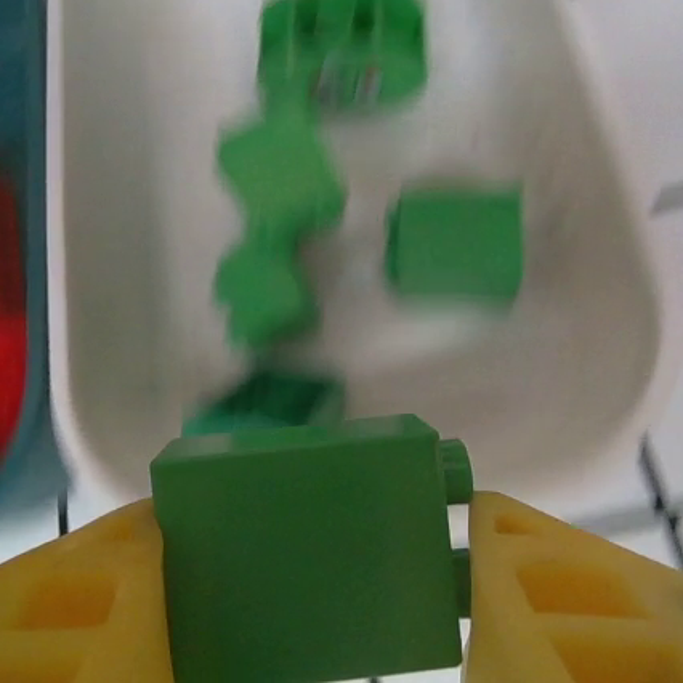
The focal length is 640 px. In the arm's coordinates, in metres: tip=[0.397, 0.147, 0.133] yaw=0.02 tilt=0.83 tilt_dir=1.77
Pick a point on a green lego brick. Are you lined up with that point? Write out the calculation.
Green lego brick: pixel (310, 557)
Where the gripper would land, going straight down: (314, 538)
Error right in the image ≈ 0.002 m
Error up in the image ≈ -0.002 m
Image right, in the arm's axes = (cos(yaw), sin(yaw)) = (cos(0.02), sin(0.02)) = (1.000, 0.020)
Image up, in the arm's axes = (-sin(yaw), cos(yaw)) = (-0.020, 1.000)
Move = error right × image right + error up × image up = 0.002 × (1.000, 0.020) + (-0.002) × (-0.020, 1.000) = (0.002, -0.002) m
New position = tip + move = (0.397, 0.147) + (0.002, -0.002) = (0.399, 0.145) m
Distance to move = √(0.002² + (-0.002)²) = 0.003 m
Lined up (within 0.02 m)? 0.003 < 0.02, so yes
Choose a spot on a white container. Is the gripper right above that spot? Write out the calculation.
White container: pixel (133, 92)
Where the gripper would land, going straight down: (314, 538)
Error right in the image ≈ -0.090 m
Error up in the image ≈ 0.170 m
Image right, in the arm's axes = (cos(yaw), sin(yaw)) = (cos(0.02), sin(0.02)) = (1.000, 0.020)
Image up, in the arm's axes = (-sin(yaw), cos(yaw)) = (-0.020, 1.000)
Move = error right × image right + error up × image up = -0.090 × (1.000, 0.020) + 0.170 × (-0.020, 1.000) = (-0.093, 0.168) m
New position = tip + move = (0.397, 0.147) + (-0.093, 0.168) = (0.304, 0.315) m
Distance to move = √((-0.093)² + 0.168²) = 0.192 m
Lined up (within 0.02 m)? 0.192 ≥ 0.02, so no
